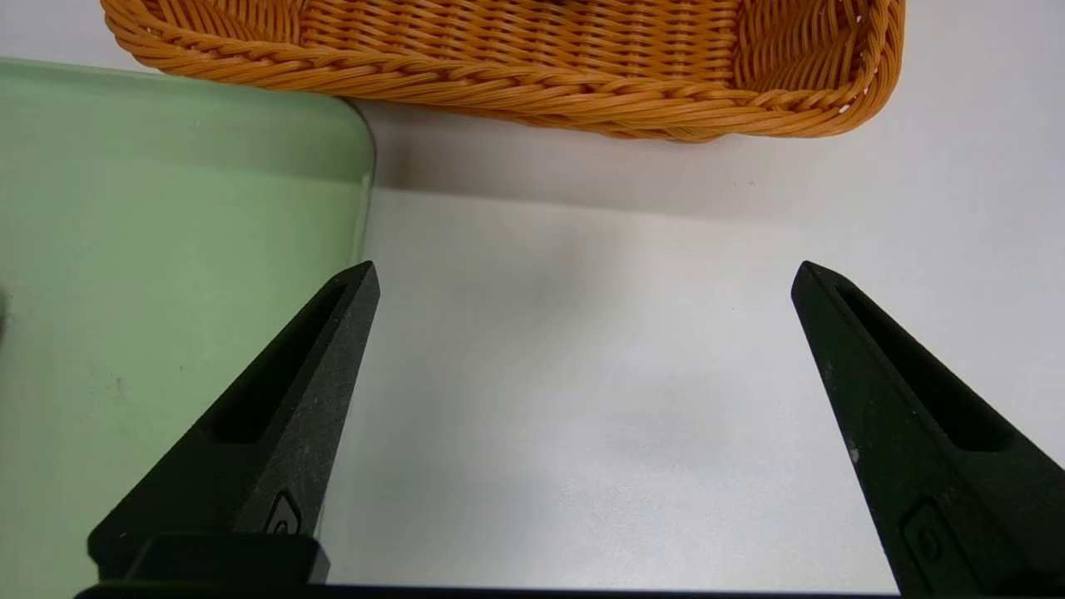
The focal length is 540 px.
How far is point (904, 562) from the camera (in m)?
0.08
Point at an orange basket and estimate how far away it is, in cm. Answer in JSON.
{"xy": [517, 83], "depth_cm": 19.6}
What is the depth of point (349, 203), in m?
0.27
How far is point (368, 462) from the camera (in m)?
0.26
